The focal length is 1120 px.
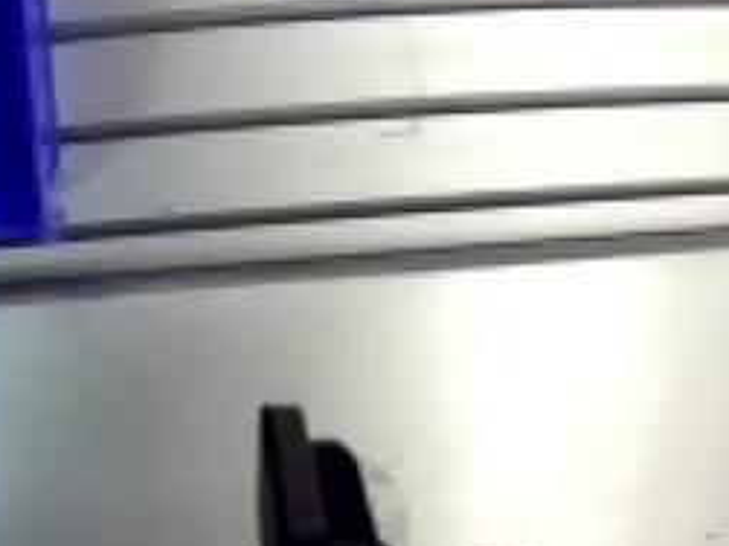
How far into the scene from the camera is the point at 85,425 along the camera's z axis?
0.565m

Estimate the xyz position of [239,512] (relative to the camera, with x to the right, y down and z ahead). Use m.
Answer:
(-0.067, 0.131, 0.598)

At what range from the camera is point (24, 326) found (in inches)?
21.17

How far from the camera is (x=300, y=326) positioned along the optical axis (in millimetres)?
558

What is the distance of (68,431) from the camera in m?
0.566

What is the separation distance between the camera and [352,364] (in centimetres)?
57.1

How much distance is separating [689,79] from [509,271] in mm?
135

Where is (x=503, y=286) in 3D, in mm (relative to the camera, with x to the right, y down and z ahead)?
(71, 6, 565)

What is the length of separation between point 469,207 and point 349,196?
0.202ft

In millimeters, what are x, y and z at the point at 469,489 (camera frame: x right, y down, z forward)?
(60, 120, 613)

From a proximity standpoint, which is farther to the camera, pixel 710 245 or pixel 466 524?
pixel 466 524

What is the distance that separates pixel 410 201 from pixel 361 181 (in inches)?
1.15

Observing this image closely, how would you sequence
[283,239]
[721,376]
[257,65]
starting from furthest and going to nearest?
1. [721,376]
2. [283,239]
3. [257,65]

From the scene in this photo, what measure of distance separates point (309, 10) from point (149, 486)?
0.265 m

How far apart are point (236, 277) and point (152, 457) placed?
0.111 m

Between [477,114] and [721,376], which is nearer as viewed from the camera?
[477,114]

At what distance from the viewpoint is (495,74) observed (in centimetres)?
52.9

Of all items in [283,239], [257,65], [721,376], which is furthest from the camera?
[721,376]

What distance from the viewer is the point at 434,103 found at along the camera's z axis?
535 millimetres

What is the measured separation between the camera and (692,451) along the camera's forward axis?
2.045 ft

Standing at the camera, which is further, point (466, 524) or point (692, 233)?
point (466, 524)

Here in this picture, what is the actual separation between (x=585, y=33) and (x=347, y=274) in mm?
168

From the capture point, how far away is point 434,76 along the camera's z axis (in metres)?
0.526
